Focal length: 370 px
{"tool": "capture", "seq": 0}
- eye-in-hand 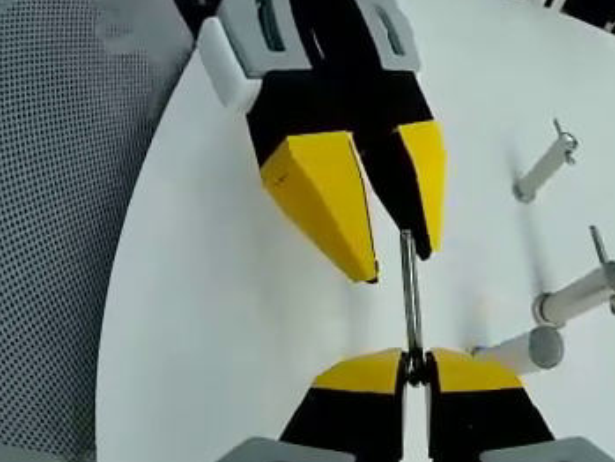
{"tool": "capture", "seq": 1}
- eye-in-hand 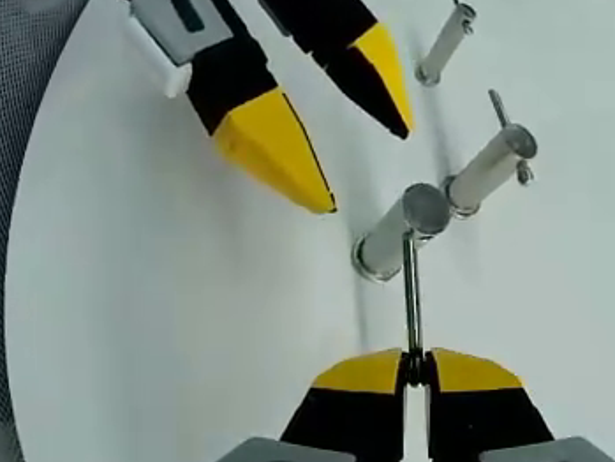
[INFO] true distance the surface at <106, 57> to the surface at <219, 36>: 6.2 in
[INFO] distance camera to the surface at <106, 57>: 8.0 in
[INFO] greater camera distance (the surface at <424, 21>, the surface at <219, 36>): The surface at <424, 21>
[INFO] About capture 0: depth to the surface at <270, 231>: 8.4 in
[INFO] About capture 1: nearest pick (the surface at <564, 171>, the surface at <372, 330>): The surface at <372, 330>
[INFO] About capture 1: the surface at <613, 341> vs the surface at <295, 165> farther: The surface at <613, 341>
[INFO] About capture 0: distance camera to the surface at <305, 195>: 4.1 in
